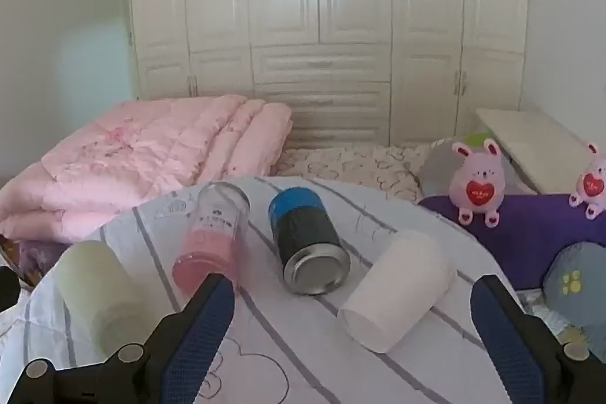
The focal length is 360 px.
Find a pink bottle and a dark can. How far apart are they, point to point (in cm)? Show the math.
Pink bottle: at (221, 213), depth ≈ 35.4 cm
Dark can: at (316, 263), depth ≈ 31.8 cm
Gap across the image ≈ 10.9 cm
Depth gap = 35.4 − 31.8 = 3.6 cm
Straight-line distance = √(gap across the image² + depth gap²) = √(10.9² + 3.6²) = 11.5 cm
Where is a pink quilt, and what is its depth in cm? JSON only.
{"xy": [146, 149], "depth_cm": 106.5}
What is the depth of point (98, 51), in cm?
252.8
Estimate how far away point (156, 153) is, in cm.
104.0
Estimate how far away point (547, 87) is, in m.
1.591
